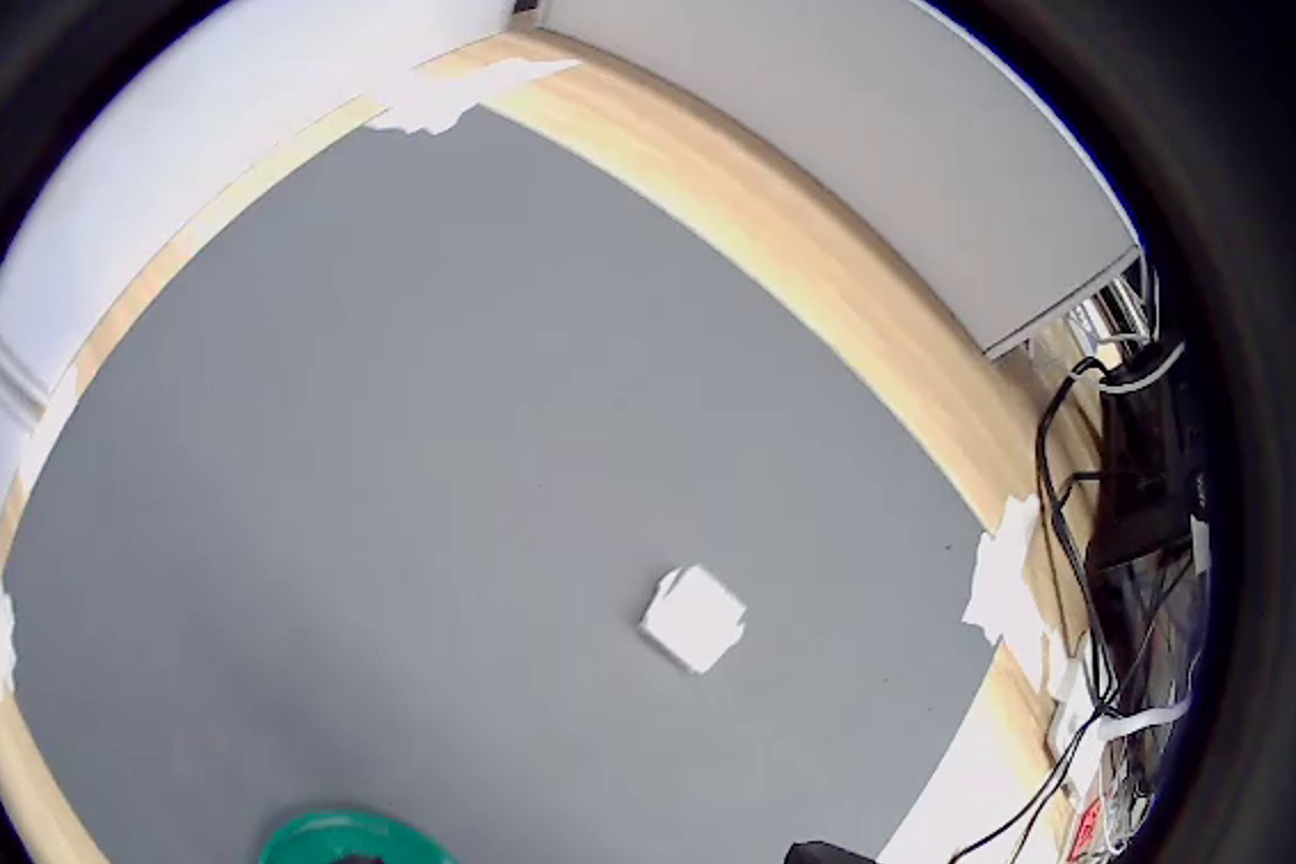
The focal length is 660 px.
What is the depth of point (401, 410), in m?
0.203
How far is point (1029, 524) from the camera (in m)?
0.241
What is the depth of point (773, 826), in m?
0.194
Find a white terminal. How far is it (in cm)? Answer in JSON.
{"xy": [691, 618], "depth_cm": 19.5}
